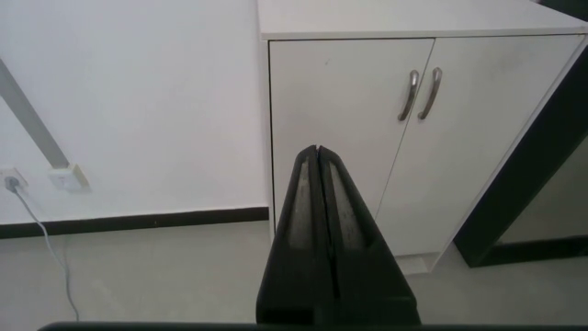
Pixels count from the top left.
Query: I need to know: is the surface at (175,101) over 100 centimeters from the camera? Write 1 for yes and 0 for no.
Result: 0
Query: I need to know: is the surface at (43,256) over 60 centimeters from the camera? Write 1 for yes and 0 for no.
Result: 1
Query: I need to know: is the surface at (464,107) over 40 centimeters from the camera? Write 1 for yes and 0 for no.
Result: 1
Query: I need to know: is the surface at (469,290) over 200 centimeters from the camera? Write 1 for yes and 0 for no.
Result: 0
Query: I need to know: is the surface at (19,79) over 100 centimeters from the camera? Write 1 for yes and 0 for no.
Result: 0
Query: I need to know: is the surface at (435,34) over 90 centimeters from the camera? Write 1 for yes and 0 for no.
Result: 0
